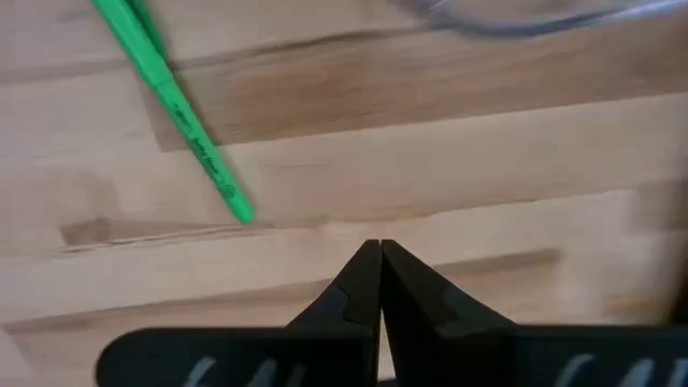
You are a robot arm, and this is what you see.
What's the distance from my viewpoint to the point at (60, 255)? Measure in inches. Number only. 7.3
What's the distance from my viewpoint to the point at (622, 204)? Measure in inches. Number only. 8.5
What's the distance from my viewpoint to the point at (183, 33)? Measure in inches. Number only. 5.9
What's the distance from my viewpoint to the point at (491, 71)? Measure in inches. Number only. 6.7
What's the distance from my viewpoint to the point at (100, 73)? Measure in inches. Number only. 6.0
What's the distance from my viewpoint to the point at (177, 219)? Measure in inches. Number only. 7.3
